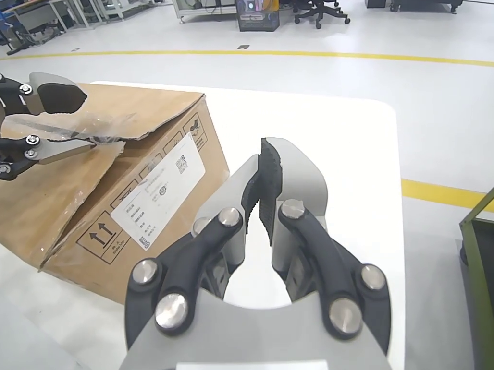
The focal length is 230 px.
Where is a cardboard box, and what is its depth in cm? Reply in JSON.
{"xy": [55, 215], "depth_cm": 18.8}
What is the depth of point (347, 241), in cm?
30.8
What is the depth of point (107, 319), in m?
0.278
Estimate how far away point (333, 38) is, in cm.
234.9
